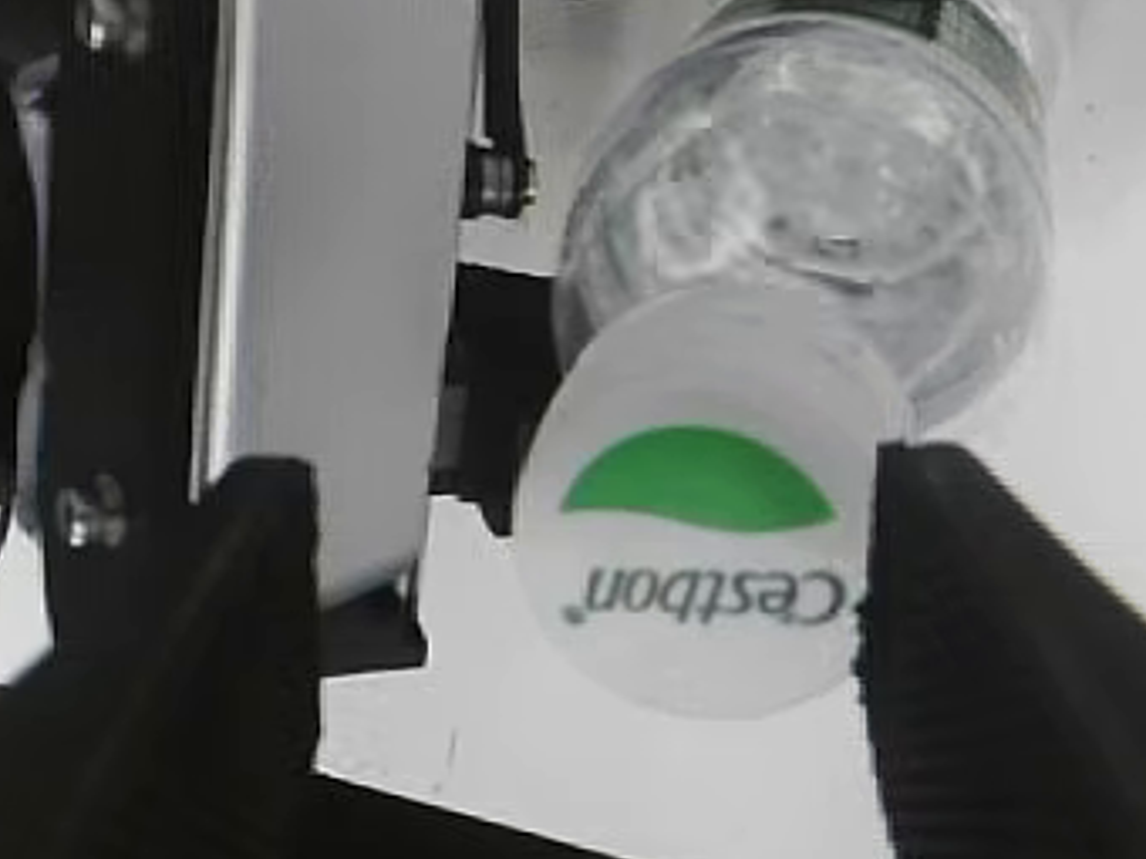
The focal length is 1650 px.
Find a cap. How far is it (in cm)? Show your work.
Position in the image: (696, 537)
Edges: (656, 708), (750, 283)
Apparent size = sqrt((750 - 656)^2 + (708 - 283)^2) = 435 px
Physical size: about 3.6 cm
Depth = focal length * physical size / apparent size = 1650 * 3.6 / 435 = 13.7 cm
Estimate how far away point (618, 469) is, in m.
0.13
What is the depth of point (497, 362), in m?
0.24
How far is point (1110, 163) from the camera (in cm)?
28.9
